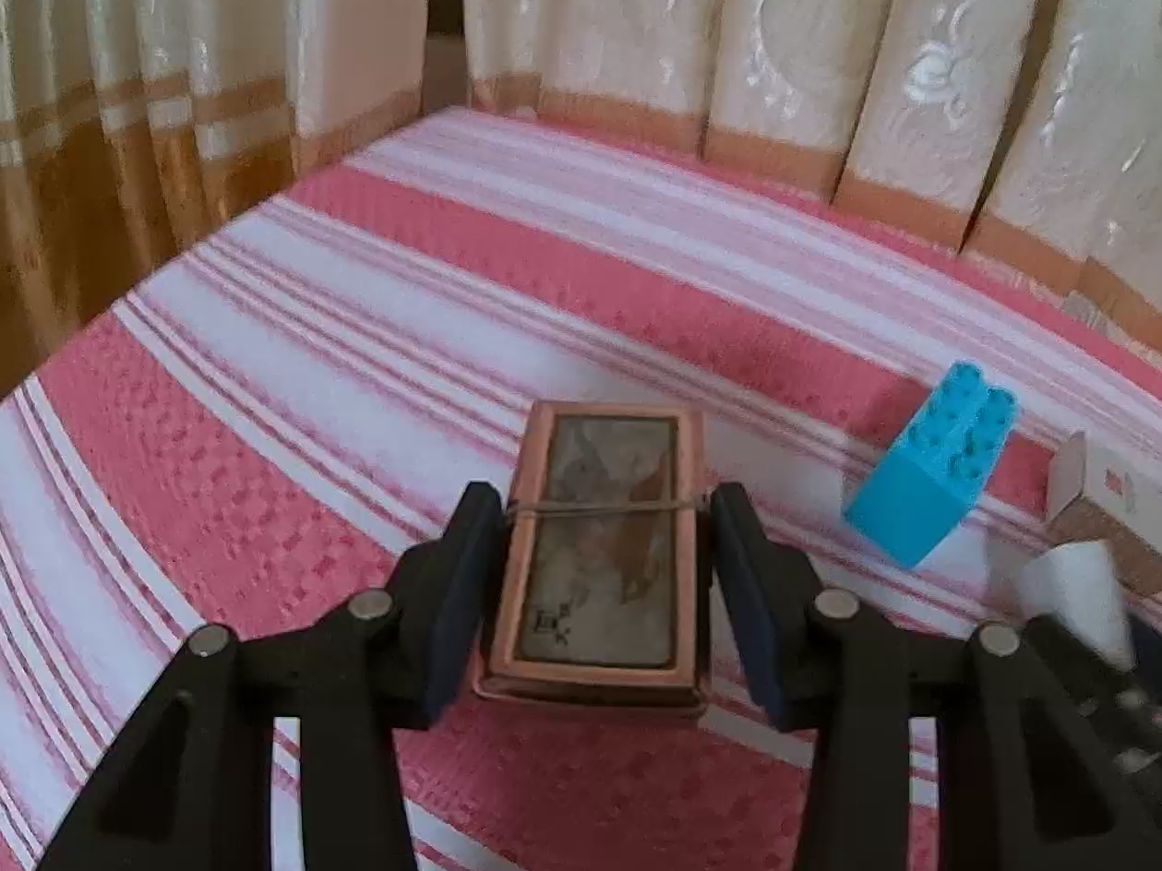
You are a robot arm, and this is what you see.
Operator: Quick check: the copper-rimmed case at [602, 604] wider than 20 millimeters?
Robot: yes
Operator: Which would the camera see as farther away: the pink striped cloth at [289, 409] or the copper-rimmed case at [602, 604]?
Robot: pink striped cloth
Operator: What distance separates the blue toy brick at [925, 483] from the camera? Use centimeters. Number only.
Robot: 14.0
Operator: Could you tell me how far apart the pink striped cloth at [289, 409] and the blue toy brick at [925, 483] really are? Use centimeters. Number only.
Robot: 20.5
